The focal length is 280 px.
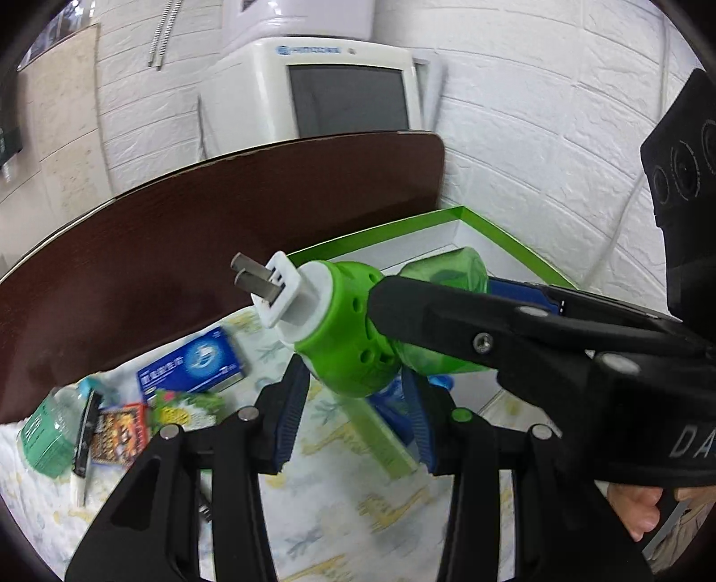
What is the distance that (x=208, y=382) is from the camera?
0.188m

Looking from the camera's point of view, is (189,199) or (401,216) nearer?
(189,199)

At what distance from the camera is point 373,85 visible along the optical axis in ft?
0.776

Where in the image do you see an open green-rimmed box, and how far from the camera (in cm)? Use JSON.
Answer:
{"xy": [501, 233], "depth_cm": 29.5}

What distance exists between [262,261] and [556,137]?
12.48 inches

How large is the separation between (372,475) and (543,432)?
0.468 ft

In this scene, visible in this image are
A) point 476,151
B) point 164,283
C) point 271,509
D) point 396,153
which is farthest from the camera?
point 476,151

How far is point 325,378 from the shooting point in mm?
99

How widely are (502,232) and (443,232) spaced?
0.077 metres

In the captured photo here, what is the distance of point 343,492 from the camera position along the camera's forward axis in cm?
15.4

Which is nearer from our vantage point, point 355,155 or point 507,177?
point 355,155

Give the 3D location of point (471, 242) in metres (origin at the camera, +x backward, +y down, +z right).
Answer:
(-0.341, -0.067, 0.149)

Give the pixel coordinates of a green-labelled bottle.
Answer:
(45,434)

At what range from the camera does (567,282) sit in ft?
0.779

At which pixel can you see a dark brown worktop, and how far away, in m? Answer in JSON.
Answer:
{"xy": [188, 224], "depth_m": 0.166}

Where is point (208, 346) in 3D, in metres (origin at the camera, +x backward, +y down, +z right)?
(-0.210, 0.046, -0.131)

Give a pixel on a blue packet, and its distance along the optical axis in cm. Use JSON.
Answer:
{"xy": [193, 363], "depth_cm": 19.5}

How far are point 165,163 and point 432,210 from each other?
60.5cm

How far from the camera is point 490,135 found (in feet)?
0.842

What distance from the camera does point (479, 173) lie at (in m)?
0.293

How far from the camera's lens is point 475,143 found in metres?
0.277
